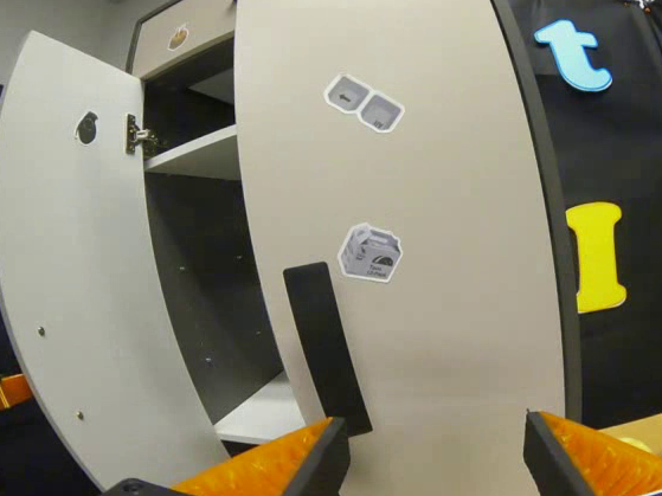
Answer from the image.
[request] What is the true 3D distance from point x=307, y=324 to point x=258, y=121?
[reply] 21.1 cm.
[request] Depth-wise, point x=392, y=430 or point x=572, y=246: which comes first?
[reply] Point x=392, y=430.
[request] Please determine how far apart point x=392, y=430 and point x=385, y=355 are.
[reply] 9.2 cm.
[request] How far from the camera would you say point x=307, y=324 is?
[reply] 31.5 cm.
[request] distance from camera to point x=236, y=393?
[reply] 59.3 cm.
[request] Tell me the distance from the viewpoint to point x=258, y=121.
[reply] 33.2 cm.
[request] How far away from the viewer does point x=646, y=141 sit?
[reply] 74.8 cm.
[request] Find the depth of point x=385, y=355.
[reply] 33.0 cm.
